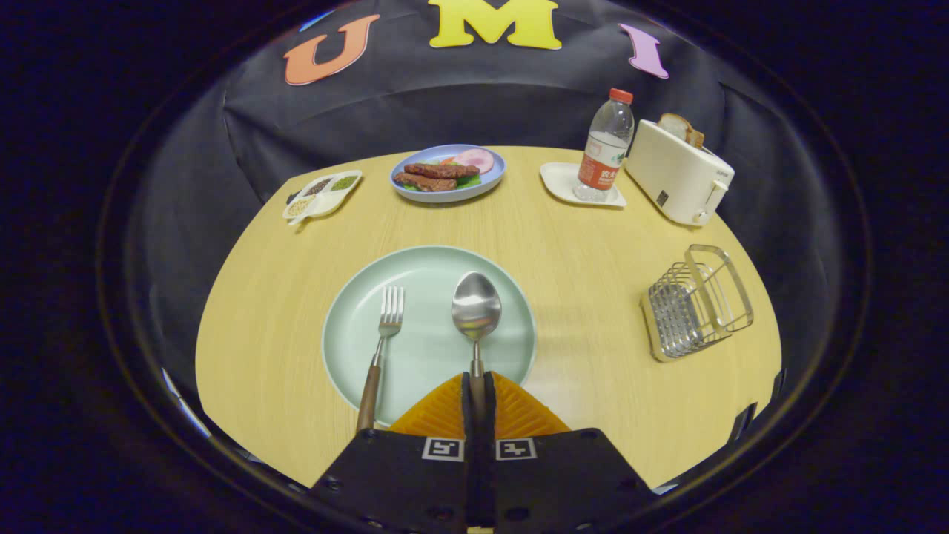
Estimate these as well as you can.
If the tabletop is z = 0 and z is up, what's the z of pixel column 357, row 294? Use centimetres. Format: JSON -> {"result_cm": 1.7}
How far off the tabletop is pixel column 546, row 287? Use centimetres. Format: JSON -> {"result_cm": 0.0}
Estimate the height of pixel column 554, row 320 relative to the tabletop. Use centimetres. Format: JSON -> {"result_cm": 0.0}
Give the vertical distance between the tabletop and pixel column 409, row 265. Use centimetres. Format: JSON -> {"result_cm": 1.5}
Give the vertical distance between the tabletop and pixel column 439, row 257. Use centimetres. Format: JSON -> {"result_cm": 2.0}
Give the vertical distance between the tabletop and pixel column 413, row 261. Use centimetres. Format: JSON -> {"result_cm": 1.8}
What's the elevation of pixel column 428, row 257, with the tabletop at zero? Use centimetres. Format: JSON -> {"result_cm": 2.0}
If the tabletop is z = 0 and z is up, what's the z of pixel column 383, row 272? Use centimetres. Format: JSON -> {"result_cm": 1.9}
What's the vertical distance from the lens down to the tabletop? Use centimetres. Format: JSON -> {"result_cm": 23.0}
